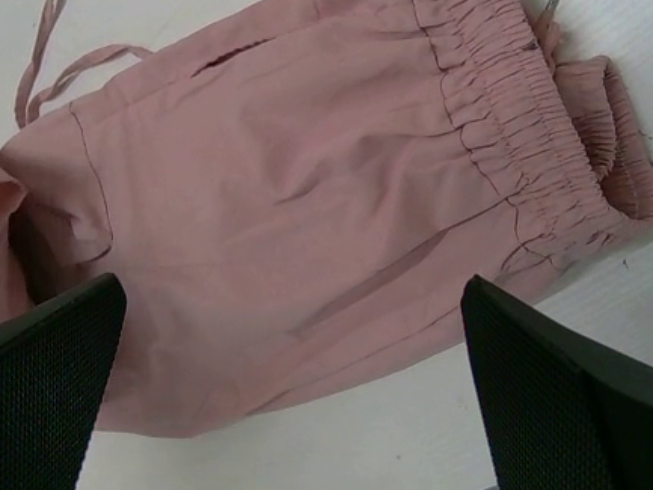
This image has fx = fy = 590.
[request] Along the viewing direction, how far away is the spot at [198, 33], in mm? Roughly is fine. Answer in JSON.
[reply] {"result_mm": 383}
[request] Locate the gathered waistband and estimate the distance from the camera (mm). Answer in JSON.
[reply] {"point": [511, 119], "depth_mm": 269}
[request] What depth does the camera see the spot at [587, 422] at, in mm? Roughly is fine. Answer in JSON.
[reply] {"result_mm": 83}
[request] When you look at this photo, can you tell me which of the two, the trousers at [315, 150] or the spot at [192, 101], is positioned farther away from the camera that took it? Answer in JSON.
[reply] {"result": "spot at [192, 101]"}
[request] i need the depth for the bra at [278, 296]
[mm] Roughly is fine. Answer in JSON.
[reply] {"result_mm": null}
